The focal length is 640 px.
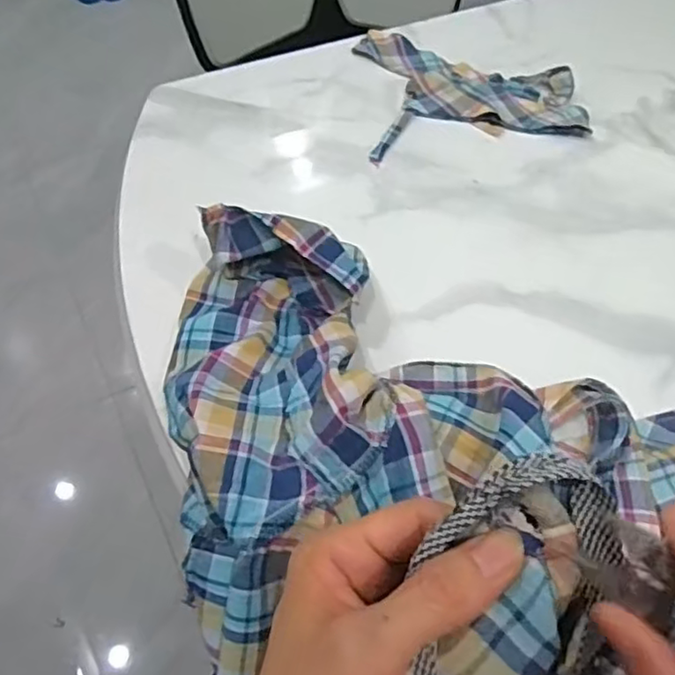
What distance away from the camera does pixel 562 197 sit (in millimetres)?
623

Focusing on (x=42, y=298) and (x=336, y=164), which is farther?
(x=42, y=298)

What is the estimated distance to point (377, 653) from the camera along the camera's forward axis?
0.587ft

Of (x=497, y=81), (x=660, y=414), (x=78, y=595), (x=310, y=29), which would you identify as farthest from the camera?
(x=78, y=595)

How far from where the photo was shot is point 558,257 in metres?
0.574

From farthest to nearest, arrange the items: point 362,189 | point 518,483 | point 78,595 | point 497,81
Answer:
point 78,595
point 497,81
point 362,189
point 518,483

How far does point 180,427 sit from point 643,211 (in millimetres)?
487

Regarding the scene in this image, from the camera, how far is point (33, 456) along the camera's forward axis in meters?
1.260

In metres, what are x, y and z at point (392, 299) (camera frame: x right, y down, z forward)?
(0.046, -0.032, 0.538)

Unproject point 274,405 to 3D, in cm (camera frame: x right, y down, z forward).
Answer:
(-4.1, 4.4, 41.2)

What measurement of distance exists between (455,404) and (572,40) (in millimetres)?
558

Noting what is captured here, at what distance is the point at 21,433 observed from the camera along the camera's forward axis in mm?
1265

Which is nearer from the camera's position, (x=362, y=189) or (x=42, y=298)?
(x=362, y=189)

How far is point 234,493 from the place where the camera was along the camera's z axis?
35.9 centimetres

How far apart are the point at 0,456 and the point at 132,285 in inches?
36.20

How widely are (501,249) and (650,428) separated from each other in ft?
0.650

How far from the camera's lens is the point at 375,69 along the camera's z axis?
2.347 ft

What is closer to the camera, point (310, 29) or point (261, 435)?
point (261, 435)

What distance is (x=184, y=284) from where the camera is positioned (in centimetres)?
52.6

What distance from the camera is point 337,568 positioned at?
21.4 cm

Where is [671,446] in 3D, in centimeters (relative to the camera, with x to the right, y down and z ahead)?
(24.7, 8.0, 47.2)

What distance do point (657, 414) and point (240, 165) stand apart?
422 millimetres

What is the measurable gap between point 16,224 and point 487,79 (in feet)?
4.514
